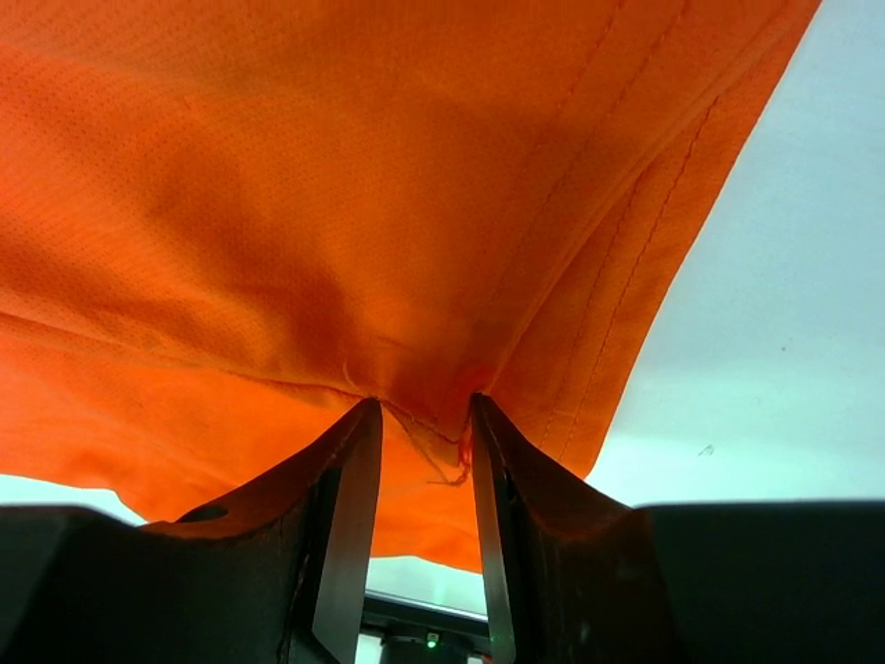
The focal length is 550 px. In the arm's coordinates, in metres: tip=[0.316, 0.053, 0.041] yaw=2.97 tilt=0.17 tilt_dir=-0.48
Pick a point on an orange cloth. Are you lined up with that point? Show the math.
Orange cloth: pixel (281, 210)
Where the gripper would land: (431, 386)
Gap right in the picture ≈ -0.030 m
Gap up in the picture ≈ 0.057 m
Picture right, in the arm's axes = (cos(yaw), sin(yaw)) = (cos(2.97), sin(2.97)) = (-0.985, 0.171)
Picture up, in the arm's axes = (-sin(yaw), cos(yaw)) = (-0.171, -0.985)
Move = gap right * picture right + gap up * picture up = -0.030 * (-0.985, 0.171) + 0.057 * (-0.171, -0.985) = (0.020, -0.061) m
Target = tip + move = (0.316, 0.053) + (0.020, -0.061) = (0.336, -0.008) m
Distance to move = sqrt(0.020^2 + (-0.061)^2) = 0.064 m
Lined up (within 0.02 m)? 0.064 >= 0.02, so no
